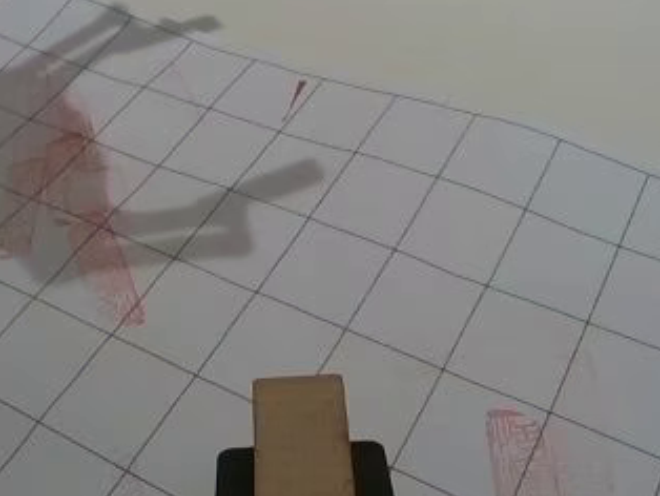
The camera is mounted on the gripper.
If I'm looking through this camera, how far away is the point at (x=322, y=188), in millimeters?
It's 242 millimeters away.
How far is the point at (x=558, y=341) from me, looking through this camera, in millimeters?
Somewhere near 206 millimeters.
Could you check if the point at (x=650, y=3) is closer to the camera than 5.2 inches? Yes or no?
no
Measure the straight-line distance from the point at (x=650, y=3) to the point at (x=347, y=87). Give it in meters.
Looks like 0.108 meters.
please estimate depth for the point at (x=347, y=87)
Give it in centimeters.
About 26.9 centimeters.
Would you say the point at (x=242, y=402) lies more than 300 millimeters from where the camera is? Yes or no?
no
